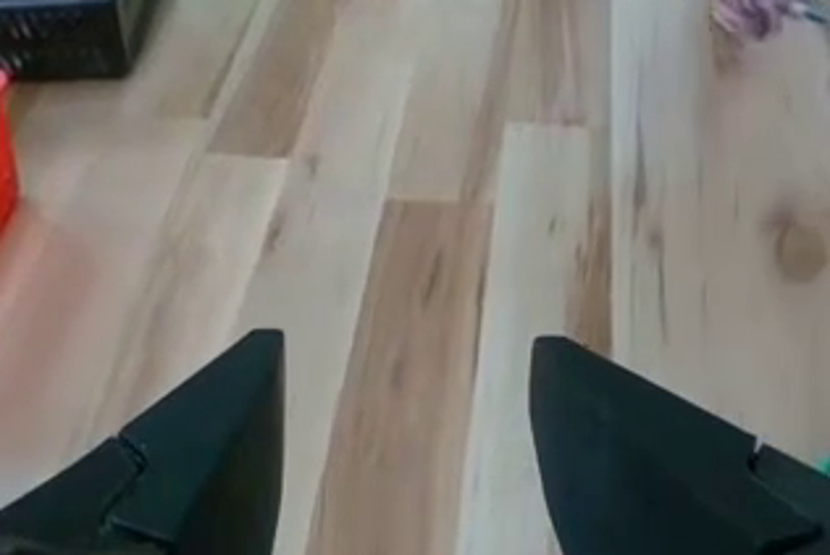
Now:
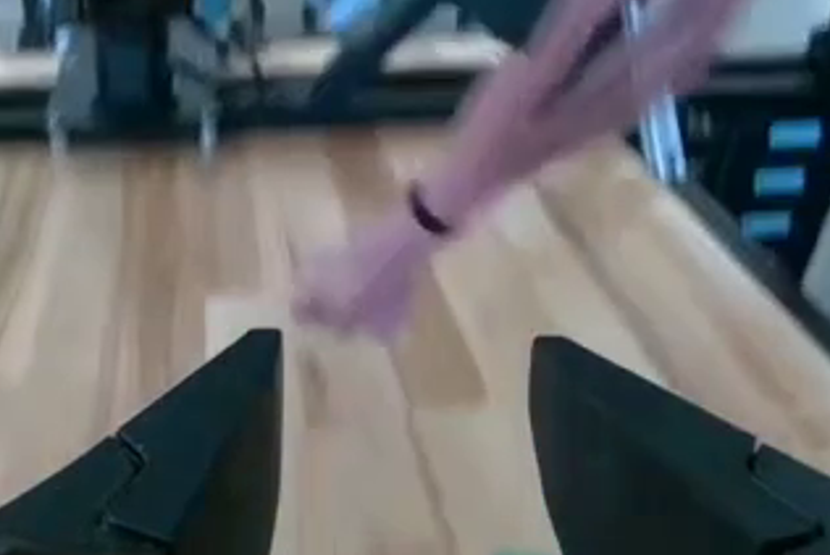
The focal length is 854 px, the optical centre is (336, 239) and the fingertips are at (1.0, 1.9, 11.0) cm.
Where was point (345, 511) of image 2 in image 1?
[752, 160]
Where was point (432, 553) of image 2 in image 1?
out of view
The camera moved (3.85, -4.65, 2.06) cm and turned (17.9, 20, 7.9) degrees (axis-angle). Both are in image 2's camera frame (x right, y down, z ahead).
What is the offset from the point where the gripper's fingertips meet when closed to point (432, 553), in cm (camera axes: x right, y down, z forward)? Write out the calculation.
Match in image 1: out of view, so can't triangulate
Depth by eye ≈ 33.4 cm
Right of the camera = (x − centre x) × depth / focal length = (432 − 336) × 33.4 / 854 = 3.8 cm
Down from the camera = (y − centre y) × depth / focal length = (553 − 239) × 33.4 / 854 = 12.3 cm
Offset = (right, down, depth) − fingertips = (3.8, 12.3, 33.4) − (1.0, 1.9, 11.0) = (2.8, 10.4, 22.4) cm
Would closing now pinch that exact spot? no
